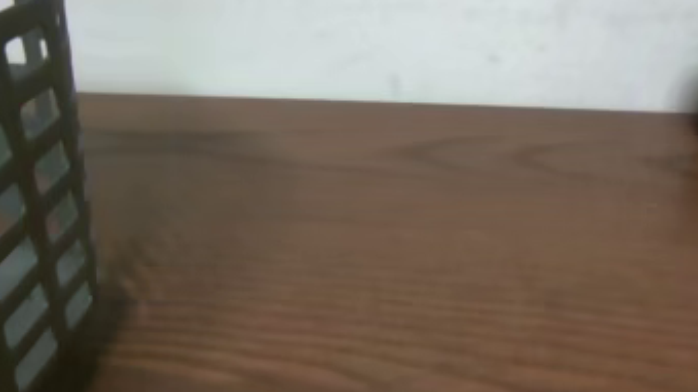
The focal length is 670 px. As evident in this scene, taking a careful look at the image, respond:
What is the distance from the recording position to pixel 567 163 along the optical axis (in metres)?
0.500

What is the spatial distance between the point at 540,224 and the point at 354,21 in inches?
10.23

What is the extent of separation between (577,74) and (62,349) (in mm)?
452

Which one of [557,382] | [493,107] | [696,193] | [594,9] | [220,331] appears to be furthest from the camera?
[493,107]

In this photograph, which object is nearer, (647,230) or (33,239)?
(33,239)

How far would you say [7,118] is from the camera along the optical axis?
0.831 ft

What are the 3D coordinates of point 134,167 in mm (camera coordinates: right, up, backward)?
(-158, 21, -516)

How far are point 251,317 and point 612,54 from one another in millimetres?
389

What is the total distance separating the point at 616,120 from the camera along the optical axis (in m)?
0.564

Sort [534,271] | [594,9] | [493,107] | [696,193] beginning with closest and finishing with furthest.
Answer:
[534,271] → [696,193] → [594,9] → [493,107]

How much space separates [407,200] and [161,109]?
26.2cm

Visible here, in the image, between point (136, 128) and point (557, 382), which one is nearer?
point (557, 382)

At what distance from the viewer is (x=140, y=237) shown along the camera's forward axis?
43.6 centimetres

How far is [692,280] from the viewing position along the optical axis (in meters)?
0.371

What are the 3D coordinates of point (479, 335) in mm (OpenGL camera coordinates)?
(69, -73, -343)

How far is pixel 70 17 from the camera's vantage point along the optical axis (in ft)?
2.061

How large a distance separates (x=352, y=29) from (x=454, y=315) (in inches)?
12.40

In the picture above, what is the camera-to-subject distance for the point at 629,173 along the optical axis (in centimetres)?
48.1

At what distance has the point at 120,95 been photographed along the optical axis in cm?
63.6

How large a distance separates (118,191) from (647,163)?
392 mm

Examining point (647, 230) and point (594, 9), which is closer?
point (647, 230)

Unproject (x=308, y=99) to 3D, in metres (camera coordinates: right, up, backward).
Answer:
(-0.034, 0.087, -0.616)

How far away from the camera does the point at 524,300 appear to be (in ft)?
1.199
